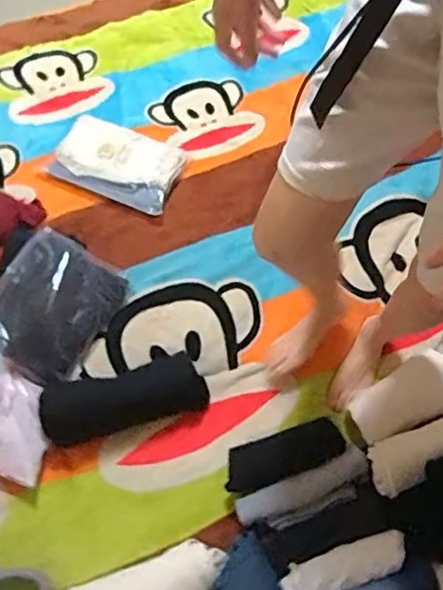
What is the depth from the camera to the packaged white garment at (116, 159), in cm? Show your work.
Opposite edges: (60, 141), (172, 187)
Real size across the line of sight ≈ 29.9 cm
Apparent size = √((172 − 60)² + (187 − 141)²) = 121 px
Focal length ≈ 560 px
Depth = focal length × real size / apparent size = 560 × 29.9 / 121 = 138.4 cm
